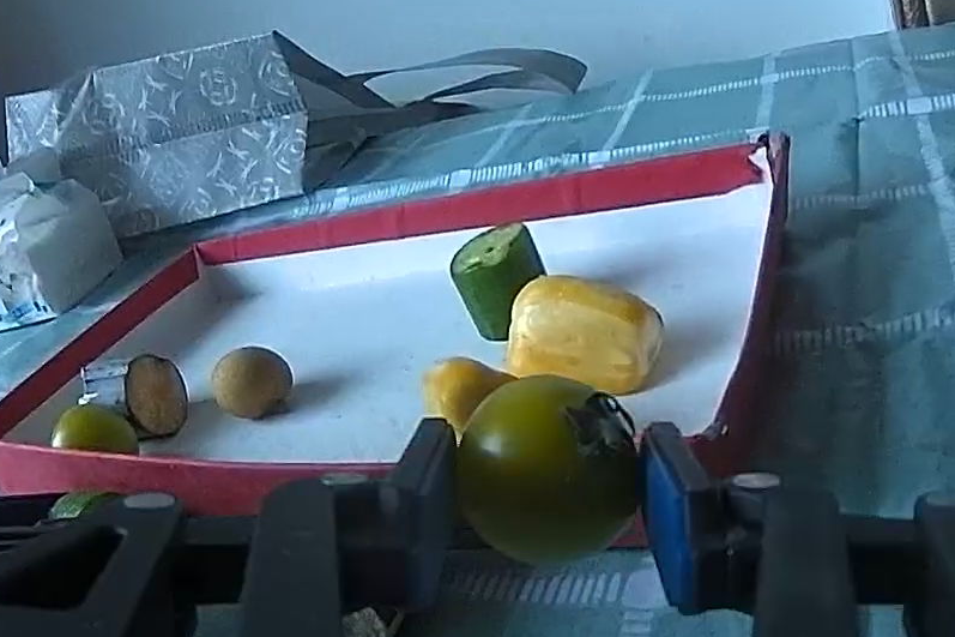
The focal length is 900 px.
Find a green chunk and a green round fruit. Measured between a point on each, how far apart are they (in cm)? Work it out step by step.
Green chunk: at (494, 263), depth ≈ 32.4 cm
Green round fruit: at (548, 452), depth ≈ 12.6 cm
Offset in the image plane ≈ 2.6 cm
Depth offset = 32.4 - 12.6 = 19.8 cm
Straight-line distance = sqrt(offset in the image plane^2 + depth offset^2) = sqrt(2.6^2 + 19.8^2) = 20.0 cm
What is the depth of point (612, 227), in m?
0.38
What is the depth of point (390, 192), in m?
0.56
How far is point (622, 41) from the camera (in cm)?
80.0
